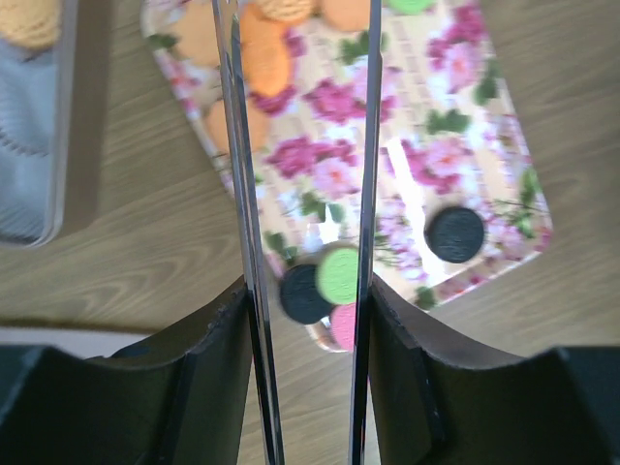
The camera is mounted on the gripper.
If a crop box centered on the black round cookie at pixel (x=455, y=232) were slid until it was centered on the orange cookie at pixel (x=345, y=15), would it slide left or right?
left
Counting objects from the left edge of the photo, would the orange cookie at pixel (x=345, y=15) be counted before the black round cookie at pixel (x=455, y=232)?
yes
Which thirds line would the floral tray at pixel (x=452, y=145) have to cross the centre of the frame to reach: right or left?
left
If the camera swivels sideways, in which direction, left or right, does the floral tray at pixel (x=452, y=145) get centred before it is lost?
right
